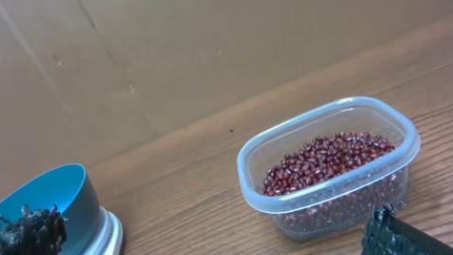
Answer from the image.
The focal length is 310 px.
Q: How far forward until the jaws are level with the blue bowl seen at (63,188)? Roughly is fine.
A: 11 in
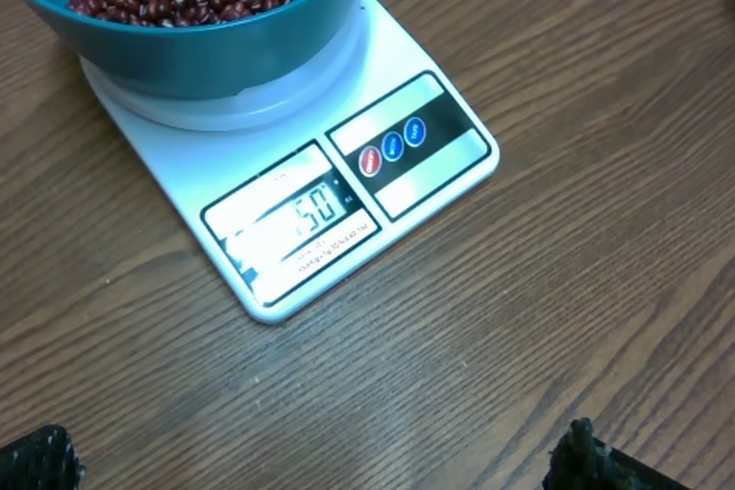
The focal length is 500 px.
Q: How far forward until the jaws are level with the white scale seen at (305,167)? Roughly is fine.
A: 7 in
